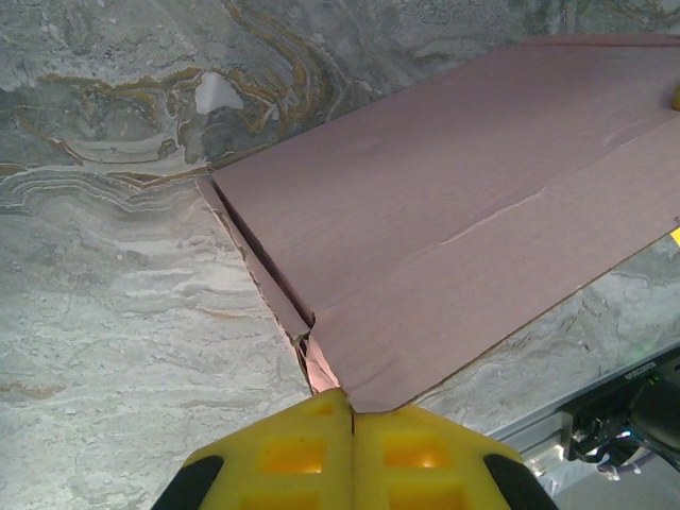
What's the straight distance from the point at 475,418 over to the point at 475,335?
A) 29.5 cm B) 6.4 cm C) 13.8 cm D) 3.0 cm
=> A) 29.5 cm
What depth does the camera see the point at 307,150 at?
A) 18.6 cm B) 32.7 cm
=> A) 18.6 cm
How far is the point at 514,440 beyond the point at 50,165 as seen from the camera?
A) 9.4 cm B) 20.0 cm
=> B) 20.0 cm
